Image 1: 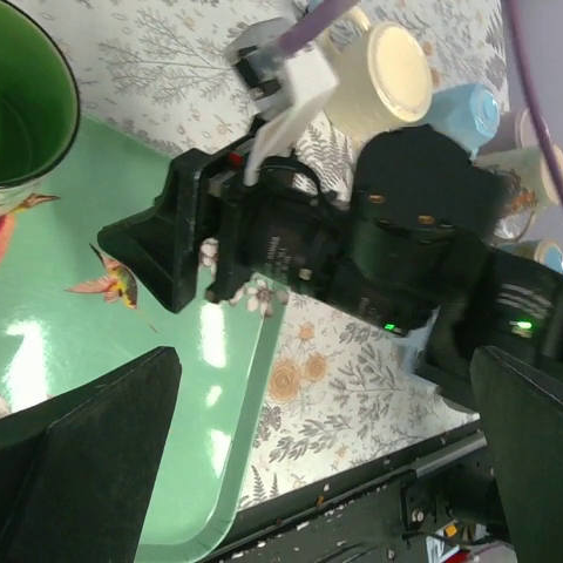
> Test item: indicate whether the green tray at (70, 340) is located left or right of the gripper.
Left
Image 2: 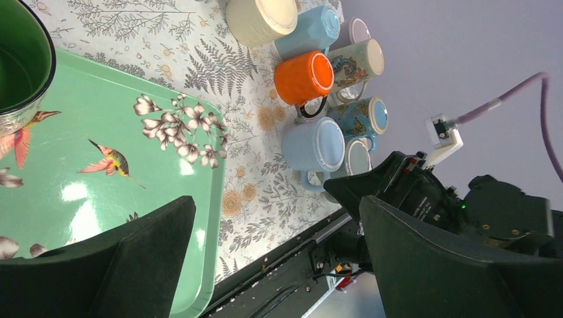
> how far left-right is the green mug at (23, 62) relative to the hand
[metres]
0.245 m to the left
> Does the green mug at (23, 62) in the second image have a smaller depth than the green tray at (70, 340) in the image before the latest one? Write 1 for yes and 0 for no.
1
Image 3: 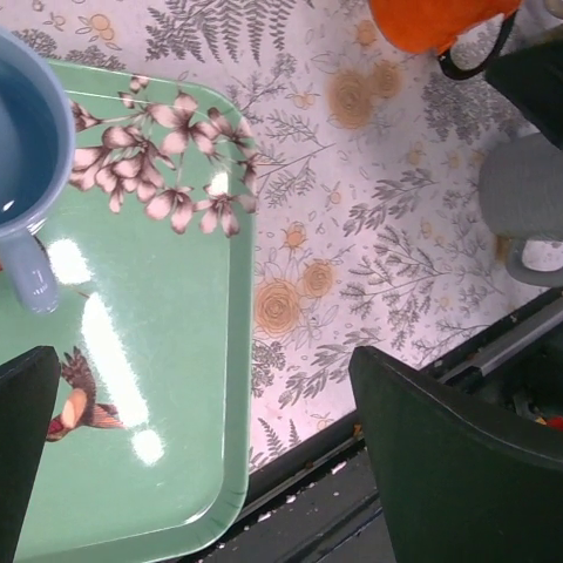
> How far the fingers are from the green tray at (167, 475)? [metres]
0.223 m
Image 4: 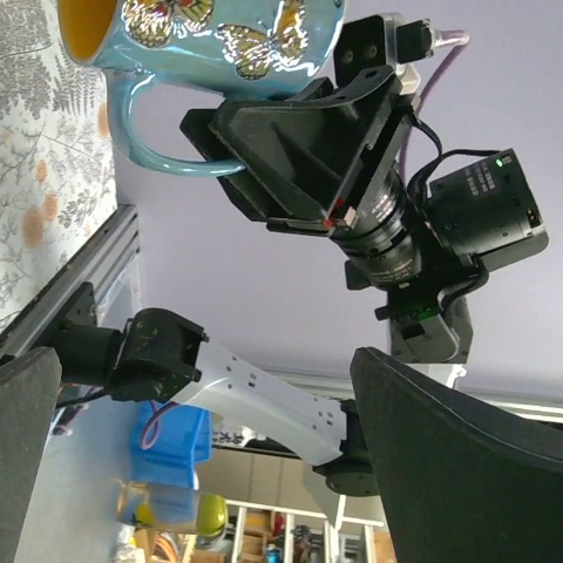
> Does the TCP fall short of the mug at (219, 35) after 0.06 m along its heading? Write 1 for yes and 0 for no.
1
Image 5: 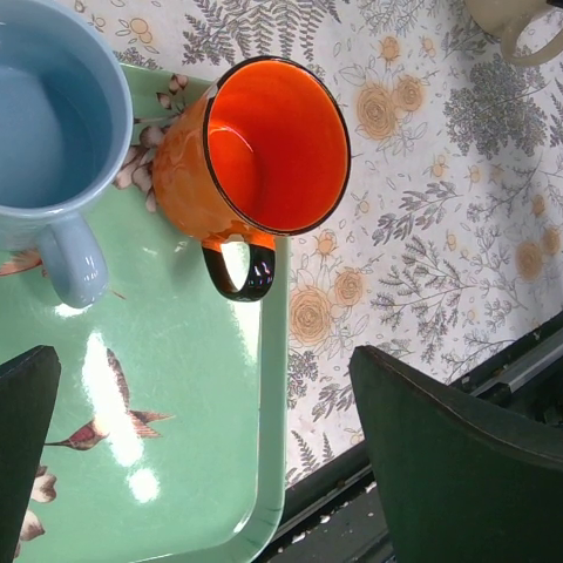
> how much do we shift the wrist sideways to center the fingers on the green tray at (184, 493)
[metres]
0.017 m to the left
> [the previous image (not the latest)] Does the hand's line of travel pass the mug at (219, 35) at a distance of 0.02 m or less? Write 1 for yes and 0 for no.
0
